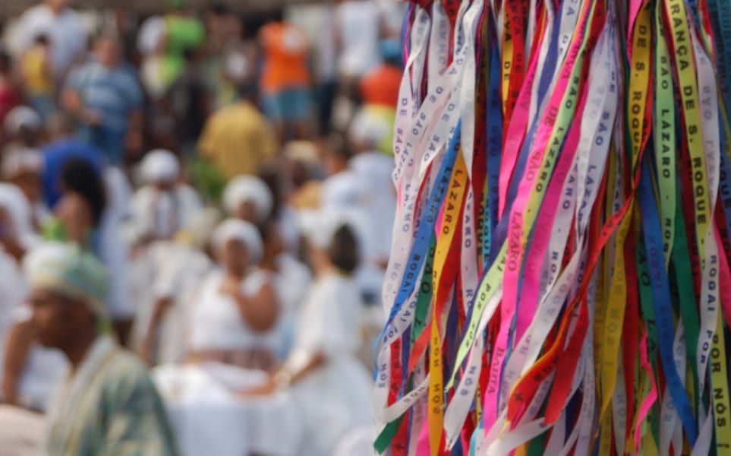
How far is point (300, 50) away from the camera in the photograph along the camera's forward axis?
83.8 feet

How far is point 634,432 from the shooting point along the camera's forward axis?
3.67 metres

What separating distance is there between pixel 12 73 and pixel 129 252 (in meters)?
9.01

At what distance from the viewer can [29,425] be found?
9484mm

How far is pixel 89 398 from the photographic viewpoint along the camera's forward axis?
873 cm

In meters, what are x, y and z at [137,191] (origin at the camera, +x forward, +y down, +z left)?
(22.27, -0.32, 2.02)

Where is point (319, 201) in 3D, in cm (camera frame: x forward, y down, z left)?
(1925, -21, 35)

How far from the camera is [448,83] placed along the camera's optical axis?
13.4 feet

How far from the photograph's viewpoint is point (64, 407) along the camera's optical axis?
346 inches

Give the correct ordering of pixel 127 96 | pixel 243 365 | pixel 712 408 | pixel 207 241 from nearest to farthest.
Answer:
pixel 712 408 → pixel 243 365 → pixel 207 241 → pixel 127 96

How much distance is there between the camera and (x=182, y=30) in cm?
2614

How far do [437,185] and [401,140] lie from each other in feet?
0.42

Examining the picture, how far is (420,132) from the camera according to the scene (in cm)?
410

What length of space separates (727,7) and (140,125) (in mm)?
21184

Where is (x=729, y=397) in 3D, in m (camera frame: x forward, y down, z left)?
(3.60, 0.24, -0.52)

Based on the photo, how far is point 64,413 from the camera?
8758 millimetres

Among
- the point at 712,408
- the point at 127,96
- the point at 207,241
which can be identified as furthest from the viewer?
the point at 127,96

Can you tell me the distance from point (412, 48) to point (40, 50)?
21193 millimetres

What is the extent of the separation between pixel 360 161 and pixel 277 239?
3.58m

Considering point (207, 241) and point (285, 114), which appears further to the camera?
point (285, 114)

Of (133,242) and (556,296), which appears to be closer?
(556,296)

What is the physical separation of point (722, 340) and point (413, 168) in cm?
71
